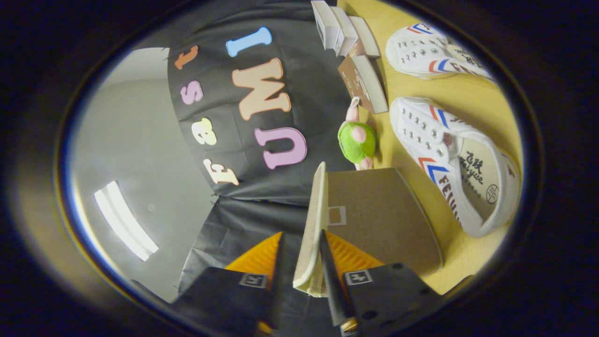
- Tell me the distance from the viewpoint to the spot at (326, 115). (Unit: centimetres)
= 80.1
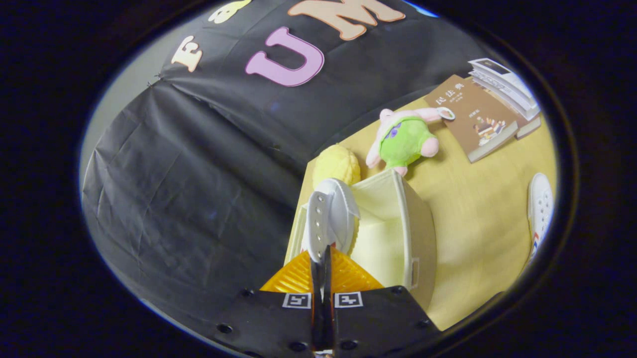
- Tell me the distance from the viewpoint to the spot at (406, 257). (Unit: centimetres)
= 12.0
